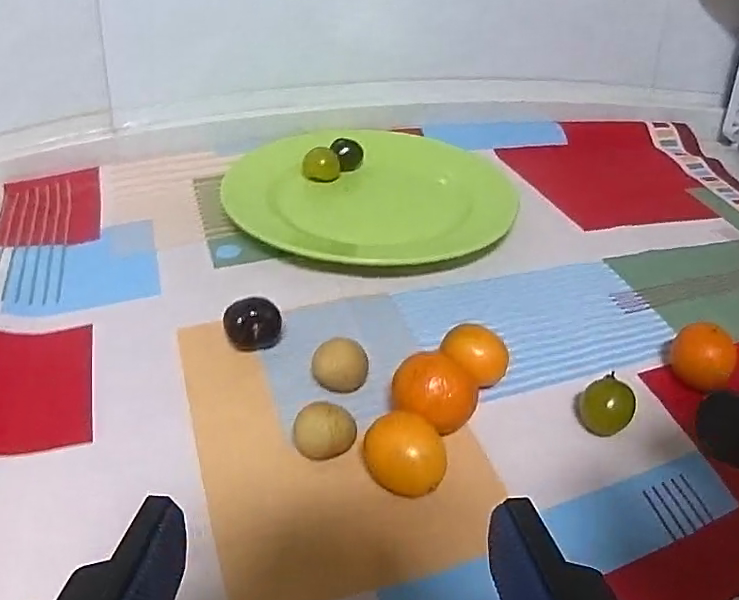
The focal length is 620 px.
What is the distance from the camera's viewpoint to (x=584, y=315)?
14.50 inches

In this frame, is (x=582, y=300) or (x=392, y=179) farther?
(x=392, y=179)

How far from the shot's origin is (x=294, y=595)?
21.3cm

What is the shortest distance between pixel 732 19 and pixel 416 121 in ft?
1.50

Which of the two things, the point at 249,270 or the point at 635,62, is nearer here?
the point at 249,270

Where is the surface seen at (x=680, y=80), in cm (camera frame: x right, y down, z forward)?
(38.1, -27.4, 65.1)

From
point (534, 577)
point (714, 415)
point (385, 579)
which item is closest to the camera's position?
point (534, 577)

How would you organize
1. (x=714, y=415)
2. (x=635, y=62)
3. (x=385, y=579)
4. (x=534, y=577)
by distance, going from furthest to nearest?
(x=635, y=62)
(x=385, y=579)
(x=714, y=415)
(x=534, y=577)

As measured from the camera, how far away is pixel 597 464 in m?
0.27

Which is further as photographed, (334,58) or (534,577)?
(334,58)

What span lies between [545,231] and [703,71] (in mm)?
423

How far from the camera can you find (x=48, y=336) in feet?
1.07

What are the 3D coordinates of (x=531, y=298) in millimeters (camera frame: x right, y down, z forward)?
(103, -2, 380)

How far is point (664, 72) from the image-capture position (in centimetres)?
63.8

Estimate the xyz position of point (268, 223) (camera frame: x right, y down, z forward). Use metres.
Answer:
(-0.068, -0.052, 0.411)

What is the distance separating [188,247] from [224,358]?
122 millimetres

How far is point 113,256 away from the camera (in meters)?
0.40

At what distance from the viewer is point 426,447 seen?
0.808 ft

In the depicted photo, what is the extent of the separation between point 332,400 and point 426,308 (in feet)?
0.31

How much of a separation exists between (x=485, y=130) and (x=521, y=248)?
0.20 meters

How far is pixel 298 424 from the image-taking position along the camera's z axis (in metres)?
0.26

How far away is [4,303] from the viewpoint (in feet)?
1.11

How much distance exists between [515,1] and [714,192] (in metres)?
0.28
